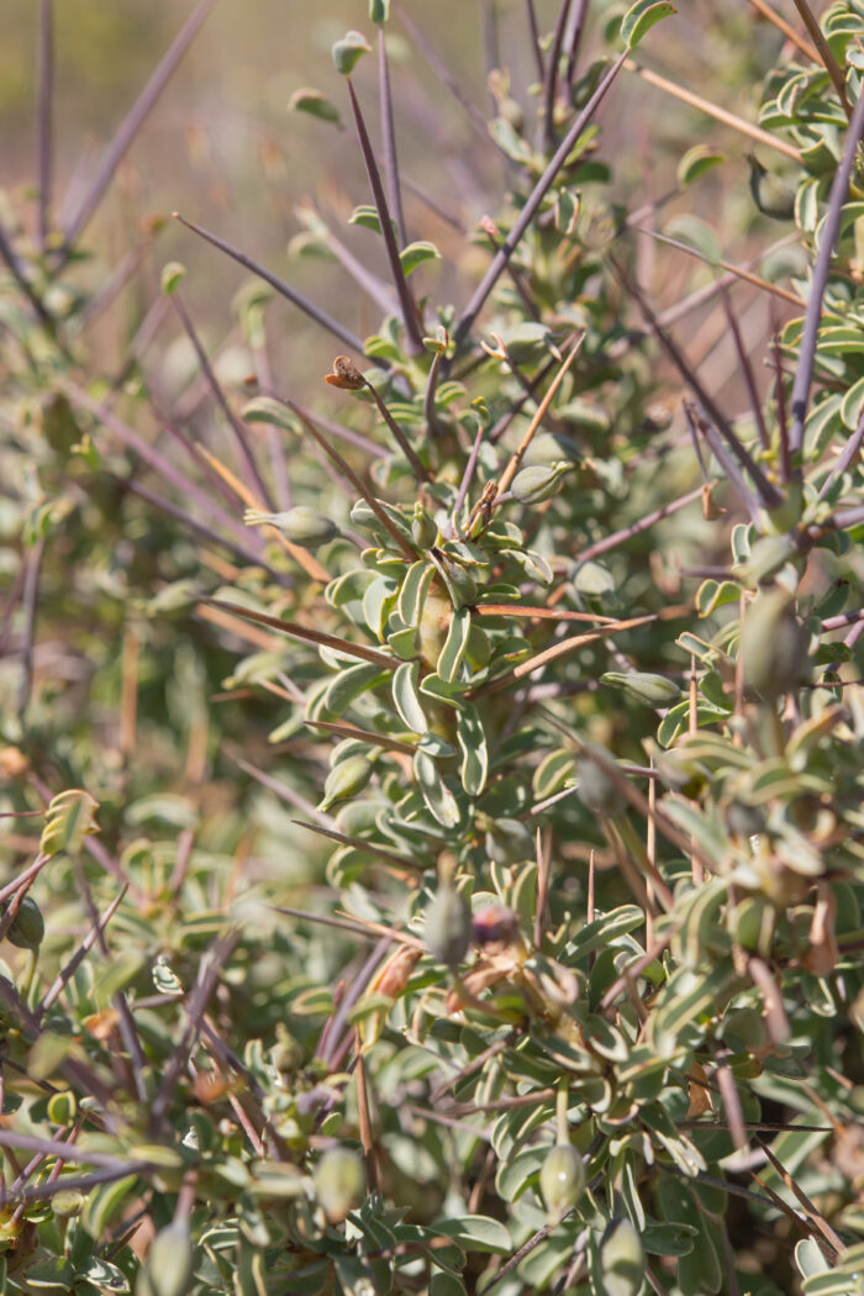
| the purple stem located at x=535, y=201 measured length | 0.03 m |
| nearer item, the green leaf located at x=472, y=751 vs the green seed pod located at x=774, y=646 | the green seed pod |
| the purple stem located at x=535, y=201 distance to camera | 0.15 m |
